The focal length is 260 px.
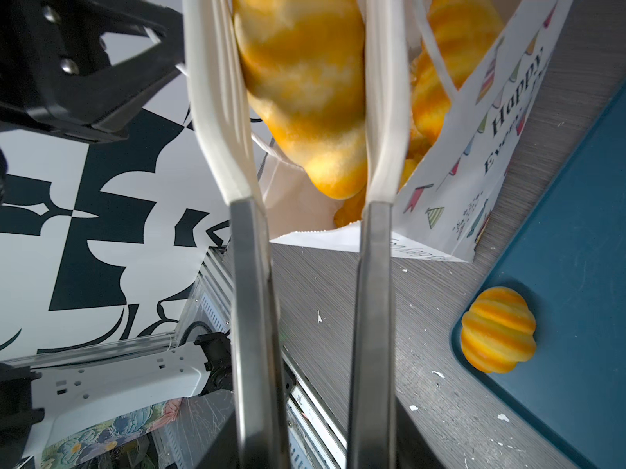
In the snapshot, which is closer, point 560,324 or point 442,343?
point 560,324

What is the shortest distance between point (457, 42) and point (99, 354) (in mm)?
880

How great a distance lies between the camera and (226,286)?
2.150ft

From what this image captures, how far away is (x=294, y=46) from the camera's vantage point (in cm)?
9.0

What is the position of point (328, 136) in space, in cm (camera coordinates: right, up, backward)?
(0.6, 3.8, -10.9)

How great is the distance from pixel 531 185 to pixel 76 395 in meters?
0.566

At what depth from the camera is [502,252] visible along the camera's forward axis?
0.302m

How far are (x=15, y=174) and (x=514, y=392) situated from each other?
0.749 meters

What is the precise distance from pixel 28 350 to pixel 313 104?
800 mm

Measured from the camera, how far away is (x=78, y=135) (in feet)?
0.493

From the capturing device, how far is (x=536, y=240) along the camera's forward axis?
289 mm

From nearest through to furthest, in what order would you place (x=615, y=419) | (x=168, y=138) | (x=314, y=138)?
(x=314, y=138), (x=615, y=419), (x=168, y=138)

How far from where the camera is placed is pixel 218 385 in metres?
0.428

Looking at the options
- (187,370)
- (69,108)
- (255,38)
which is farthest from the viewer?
(187,370)

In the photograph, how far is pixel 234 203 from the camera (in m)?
0.071

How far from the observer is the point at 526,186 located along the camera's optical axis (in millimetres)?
304

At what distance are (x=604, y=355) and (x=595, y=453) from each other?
0.293 feet

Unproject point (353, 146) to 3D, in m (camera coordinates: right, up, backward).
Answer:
(0.017, 0.034, -0.110)

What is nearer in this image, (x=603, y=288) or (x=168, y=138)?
(x=603, y=288)

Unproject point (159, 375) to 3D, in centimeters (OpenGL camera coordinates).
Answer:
(-21.0, -18.1, -36.6)

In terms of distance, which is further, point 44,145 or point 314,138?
point 44,145

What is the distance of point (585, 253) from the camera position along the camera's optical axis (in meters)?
0.264

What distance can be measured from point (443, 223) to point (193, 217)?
60.4 centimetres
